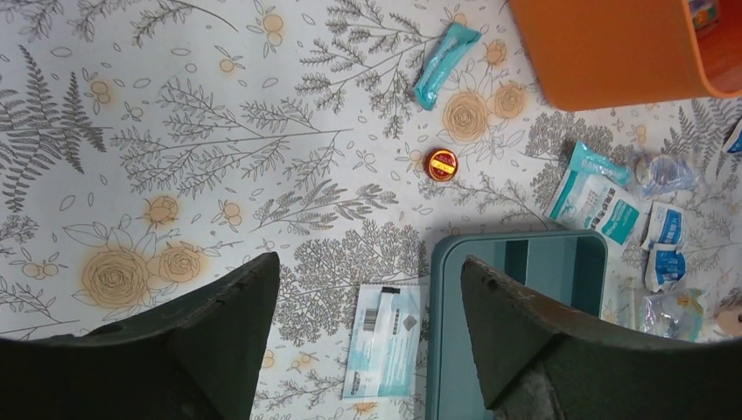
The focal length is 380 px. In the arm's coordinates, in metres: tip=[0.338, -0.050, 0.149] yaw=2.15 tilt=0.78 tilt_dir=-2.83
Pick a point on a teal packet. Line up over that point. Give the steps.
Teal packet: pixel (462, 37)
Spot straight below the gripper: (322, 216)
Error right in the picture: about 0.106 m
Error up in the picture: about 0.134 m
Picture right, in the arm's axes = (cos(yaw), sin(yaw)) = (cos(2.15), sin(2.15)) = (-0.547, 0.837)
Picture up, in the arm's axes = (-sin(yaw), cos(yaw)) = (-0.837, -0.547)
Move = error right * picture right + error up * picture up = 0.106 * (-0.547, 0.837) + 0.134 * (-0.837, -0.547) = (-0.170, 0.015) m
Target = tip + move = (0.338, -0.050) + (-0.170, 0.015) = (0.168, -0.035) m
Distance to move = sqrt((-0.170)^2 + 0.015^2) = 0.171 m
Lined up before the move (within 0.02 m)? 0.171 >= 0.02, so no
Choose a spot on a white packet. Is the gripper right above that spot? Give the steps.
White packet: pixel (668, 214)
Spot straight below the gripper: (322, 216)
Error right in the picture: about 0.334 m
Error up in the picture: about -0.007 m
Picture right, in the arm's axes = (cos(yaw), sin(yaw)) = (cos(2.15), sin(2.15)) = (-0.547, 0.837)
Picture up, in the arm's axes = (-sin(yaw), cos(yaw)) = (-0.837, -0.547)
Move = error right * picture right + error up * picture up = 0.334 * (-0.547, 0.837) + (-0.007) * (-0.837, -0.547) = (-0.177, 0.283) m
Target = tip + move = (0.338, -0.050) + (-0.177, 0.283) = (0.161, 0.233) m
Distance to move = sqrt((-0.177)^2 + 0.283^2) = 0.334 m
Lined up (within 0.02 m)? 0.334 >= 0.02, so no
